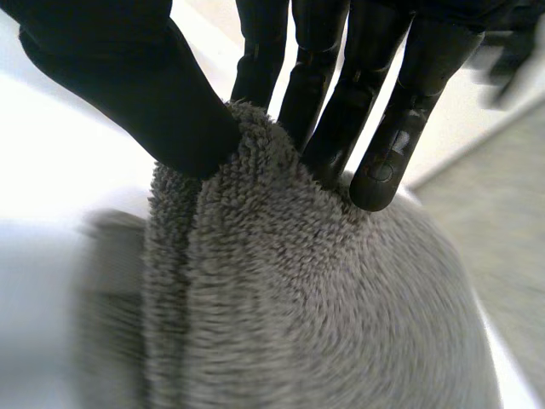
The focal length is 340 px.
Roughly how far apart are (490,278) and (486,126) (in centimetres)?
35.7

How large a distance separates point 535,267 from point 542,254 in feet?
0.10

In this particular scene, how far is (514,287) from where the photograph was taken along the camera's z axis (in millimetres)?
647

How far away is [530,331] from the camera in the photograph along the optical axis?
1.975 ft

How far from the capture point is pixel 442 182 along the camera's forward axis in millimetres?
860

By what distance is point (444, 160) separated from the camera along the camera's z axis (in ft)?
2.79

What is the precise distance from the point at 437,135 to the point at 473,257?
0.29 m

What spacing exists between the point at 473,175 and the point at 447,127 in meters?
0.14

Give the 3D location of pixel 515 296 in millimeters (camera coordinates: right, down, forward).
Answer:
(474, 182, 640)

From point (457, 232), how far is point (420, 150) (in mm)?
211

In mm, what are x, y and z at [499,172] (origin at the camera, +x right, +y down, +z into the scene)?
(527, -67, 762)

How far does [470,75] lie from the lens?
2.234 ft

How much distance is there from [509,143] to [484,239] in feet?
0.79

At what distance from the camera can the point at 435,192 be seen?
862 millimetres

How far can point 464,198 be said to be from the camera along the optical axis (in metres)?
0.80

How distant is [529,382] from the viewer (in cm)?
57.5

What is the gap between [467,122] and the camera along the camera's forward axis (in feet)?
2.53

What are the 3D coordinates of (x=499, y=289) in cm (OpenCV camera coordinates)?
(45.9, 17.5, 66.4)
